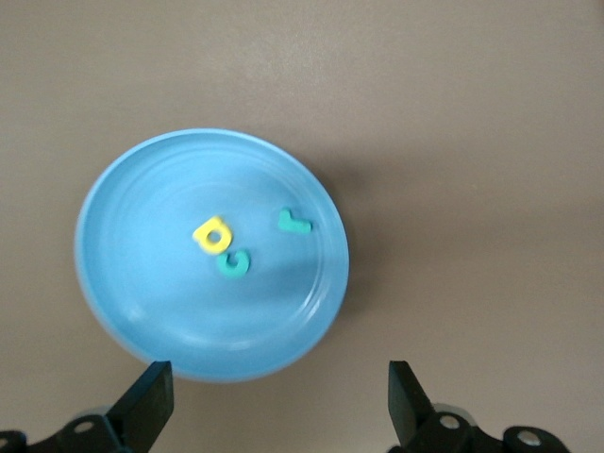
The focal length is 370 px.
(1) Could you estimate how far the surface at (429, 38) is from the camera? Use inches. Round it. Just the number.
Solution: 10
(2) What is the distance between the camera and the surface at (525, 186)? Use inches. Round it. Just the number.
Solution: 11
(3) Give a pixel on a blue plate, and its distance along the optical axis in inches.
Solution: (142, 283), 11 in
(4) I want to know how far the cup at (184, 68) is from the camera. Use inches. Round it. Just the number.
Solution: Not in the image.
